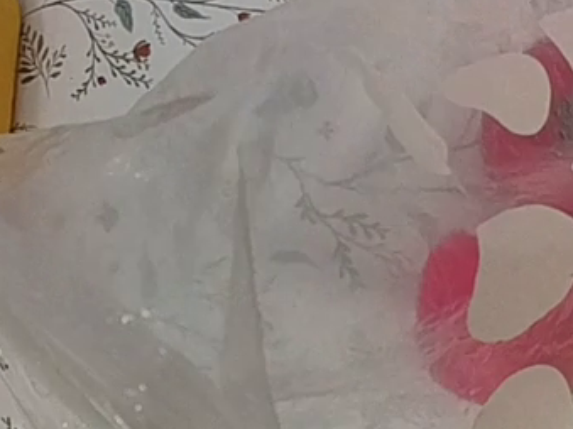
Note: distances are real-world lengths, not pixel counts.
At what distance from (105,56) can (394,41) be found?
0.536 ft

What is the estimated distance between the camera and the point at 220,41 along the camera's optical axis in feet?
0.923

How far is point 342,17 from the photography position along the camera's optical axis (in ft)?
0.854

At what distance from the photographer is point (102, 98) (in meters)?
0.311

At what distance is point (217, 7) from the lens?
287 millimetres

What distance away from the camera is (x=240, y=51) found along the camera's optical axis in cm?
27.5

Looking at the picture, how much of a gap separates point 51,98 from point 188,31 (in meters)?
0.098

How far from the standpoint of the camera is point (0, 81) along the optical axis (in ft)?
1.005

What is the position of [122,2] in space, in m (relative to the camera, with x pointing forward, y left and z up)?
(0.306, 0.094, 0.121)

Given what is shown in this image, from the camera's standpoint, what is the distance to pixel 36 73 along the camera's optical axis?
32.6 cm

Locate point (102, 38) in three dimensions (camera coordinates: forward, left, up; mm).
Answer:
(310, 106, 102)

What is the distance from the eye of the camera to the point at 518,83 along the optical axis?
0.756ft

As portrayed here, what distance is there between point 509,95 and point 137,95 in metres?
0.191

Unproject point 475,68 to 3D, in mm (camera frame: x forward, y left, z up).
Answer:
(238, -82, 64)

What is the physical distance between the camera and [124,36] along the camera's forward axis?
0.306 meters
